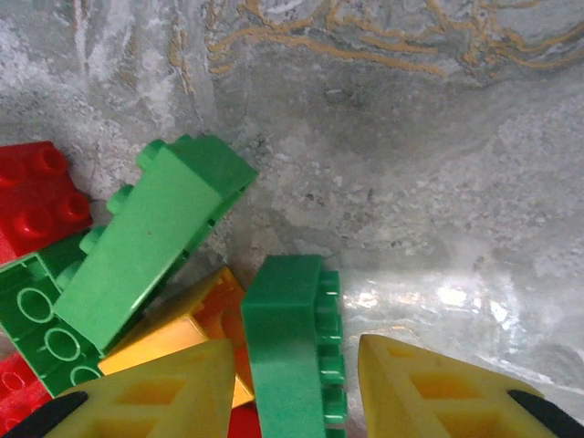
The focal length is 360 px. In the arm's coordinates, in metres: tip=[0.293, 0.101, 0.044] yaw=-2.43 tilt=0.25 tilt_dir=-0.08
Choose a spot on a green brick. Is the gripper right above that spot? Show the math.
Green brick: at (287, 329)
Spot straight below the gripper: (297, 353)
Offset right in the image: about -0.003 m
Offset up in the image: about 0.006 m
Image right, in the arm's axes = (cos(yaw), sin(yaw)) = (cos(-2.43), sin(-2.43)) = (-0.757, -0.653)
Image up, in the arm's axes = (-sin(yaw), cos(yaw)) = (0.653, -0.757)
Move = offset right * image right + offset up * image up = -0.003 * (-0.757, -0.653) + 0.006 * (0.653, -0.757) = (0.006, -0.003) m
New position = tip + move = (0.293, 0.101) + (0.006, -0.003) = (0.299, 0.098) m
Length of the move = sqrt(0.006^2 + (-0.003)^2) = 0.007 m
Lined up (within 0.02 m)? 0.007 < 0.02, so yes
